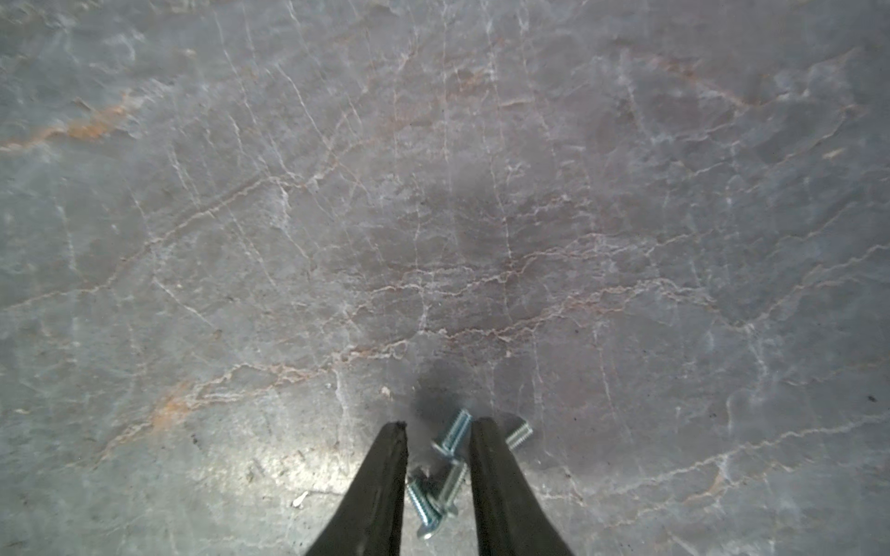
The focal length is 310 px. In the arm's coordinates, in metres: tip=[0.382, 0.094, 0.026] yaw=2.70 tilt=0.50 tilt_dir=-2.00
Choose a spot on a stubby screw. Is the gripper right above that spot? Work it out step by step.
Stubby screw: at (443, 501)
Spot straight below the gripper: (440, 424)
Gap right in the picture ≈ 0.001 m
Gap up in the picture ≈ -0.025 m
Picture right, in the arm's axes = (cos(yaw), sin(yaw)) = (cos(2.70), sin(2.70)) = (-0.904, 0.427)
Picture up, in the arm's axes = (-sin(yaw), cos(yaw)) = (-0.427, -0.904)
Move = gap right × picture right + gap up × picture up = 0.001 × (-0.904, 0.427) + (-0.025) × (-0.427, -0.904) = (0.010, 0.023) m
New position = tip + move = (0.382, 0.094) + (0.010, 0.023) = (0.392, 0.117) m
Length of the move = √(0.010² + 0.023²) = 0.025 m
Lined up (within 0.02 m)? 0.025 ≥ 0.02, so no
